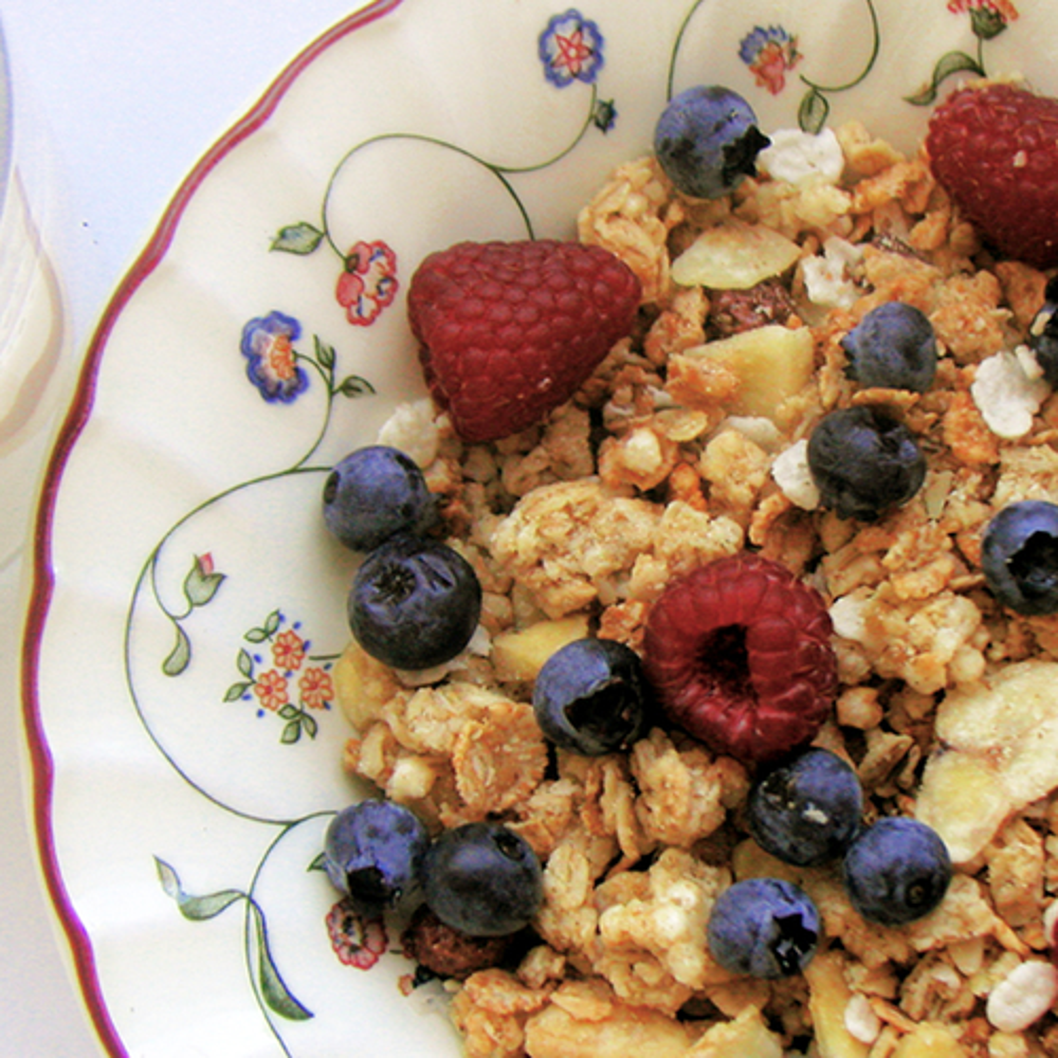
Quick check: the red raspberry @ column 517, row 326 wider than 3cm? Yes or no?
no
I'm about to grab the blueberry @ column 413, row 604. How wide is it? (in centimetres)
1.4cm
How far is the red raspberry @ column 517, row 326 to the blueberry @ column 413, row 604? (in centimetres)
3.1cm
